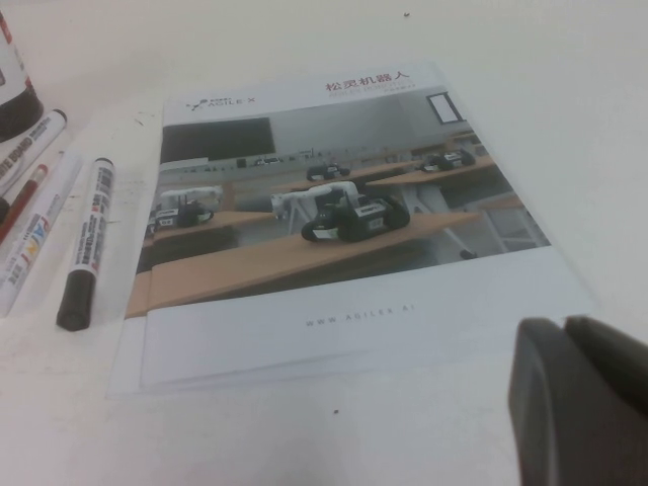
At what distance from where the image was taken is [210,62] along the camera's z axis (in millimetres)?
559

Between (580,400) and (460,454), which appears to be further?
(460,454)

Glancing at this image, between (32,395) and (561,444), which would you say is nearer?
(561,444)

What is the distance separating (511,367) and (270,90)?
321mm

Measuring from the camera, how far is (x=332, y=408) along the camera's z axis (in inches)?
10.46

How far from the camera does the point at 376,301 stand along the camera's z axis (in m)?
0.311

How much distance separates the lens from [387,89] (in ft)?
1.591

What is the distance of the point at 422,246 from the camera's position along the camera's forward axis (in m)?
0.338

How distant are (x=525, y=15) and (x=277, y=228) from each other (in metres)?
0.360

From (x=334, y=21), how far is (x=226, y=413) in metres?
0.450

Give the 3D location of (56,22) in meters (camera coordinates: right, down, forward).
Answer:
(-0.287, -0.252, 0.682)

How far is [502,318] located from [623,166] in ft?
0.503

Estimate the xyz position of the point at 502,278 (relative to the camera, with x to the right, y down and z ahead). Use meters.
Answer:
(0.096, 0.015, 0.314)

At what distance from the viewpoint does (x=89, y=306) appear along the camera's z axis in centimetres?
32.5

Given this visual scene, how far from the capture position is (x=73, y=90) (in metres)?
0.540

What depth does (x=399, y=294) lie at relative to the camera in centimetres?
31.3

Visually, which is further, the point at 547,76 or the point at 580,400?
the point at 547,76
